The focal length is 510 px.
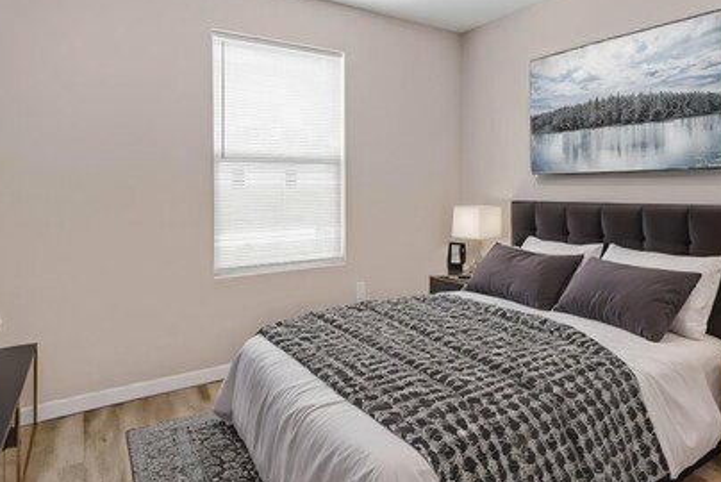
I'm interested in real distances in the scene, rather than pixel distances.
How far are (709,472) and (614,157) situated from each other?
69.9 inches

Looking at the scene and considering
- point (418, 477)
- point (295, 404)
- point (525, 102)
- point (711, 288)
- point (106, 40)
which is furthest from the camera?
point (525, 102)

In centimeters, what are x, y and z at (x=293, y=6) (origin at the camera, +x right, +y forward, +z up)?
(-48, 358, 172)

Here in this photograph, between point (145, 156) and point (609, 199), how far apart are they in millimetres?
2987

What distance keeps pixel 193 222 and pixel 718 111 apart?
3.21 m

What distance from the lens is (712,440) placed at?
2193mm

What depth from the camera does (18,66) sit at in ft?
9.29

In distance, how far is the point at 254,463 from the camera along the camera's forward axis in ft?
7.70

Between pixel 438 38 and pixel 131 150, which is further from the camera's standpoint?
pixel 438 38

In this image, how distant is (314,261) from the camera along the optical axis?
13.0 ft

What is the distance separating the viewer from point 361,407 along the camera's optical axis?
1778 mm

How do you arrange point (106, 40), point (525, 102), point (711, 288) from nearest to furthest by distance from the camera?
point (711, 288), point (106, 40), point (525, 102)

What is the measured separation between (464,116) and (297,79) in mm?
1595

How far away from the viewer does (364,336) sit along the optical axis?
7.91 ft

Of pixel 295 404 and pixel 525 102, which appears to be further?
pixel 525 102

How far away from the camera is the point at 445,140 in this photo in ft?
14.5

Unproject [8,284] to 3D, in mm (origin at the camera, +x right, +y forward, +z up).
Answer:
(-1883, 2941, -214)

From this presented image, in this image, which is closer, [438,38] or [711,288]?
[711,288]

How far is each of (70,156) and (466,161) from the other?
3.01m

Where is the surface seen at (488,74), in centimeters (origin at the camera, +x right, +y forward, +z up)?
(110, 415, 144)

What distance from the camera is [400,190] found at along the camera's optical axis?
424 cm

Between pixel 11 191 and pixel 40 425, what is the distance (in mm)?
1280

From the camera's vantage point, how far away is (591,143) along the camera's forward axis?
128 inches
